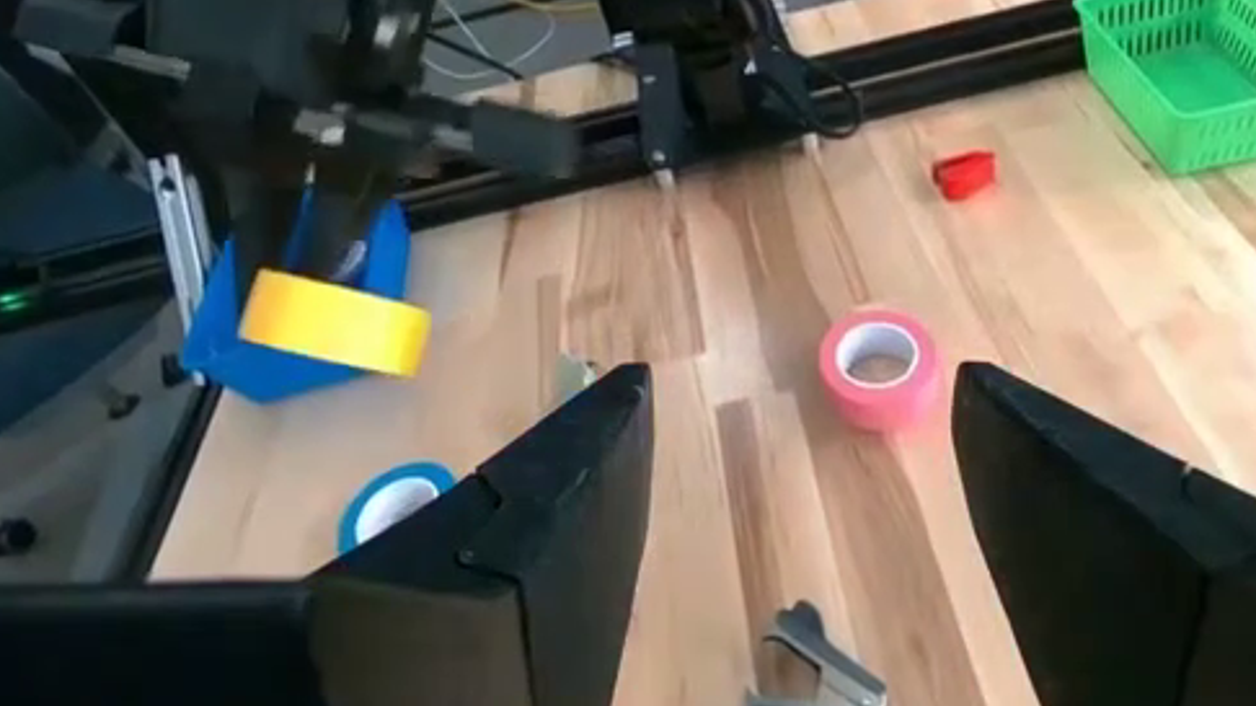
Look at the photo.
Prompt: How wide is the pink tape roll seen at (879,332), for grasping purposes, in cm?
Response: 6.0 centimeters

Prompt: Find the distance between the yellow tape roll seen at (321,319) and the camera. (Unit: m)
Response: 0.282 meters

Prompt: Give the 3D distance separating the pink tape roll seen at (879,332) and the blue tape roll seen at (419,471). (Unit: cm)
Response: 25.3 centimeters

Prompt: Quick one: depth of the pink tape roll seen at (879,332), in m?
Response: 0.448 meters

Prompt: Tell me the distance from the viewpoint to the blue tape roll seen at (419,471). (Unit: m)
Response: 0.436 meters

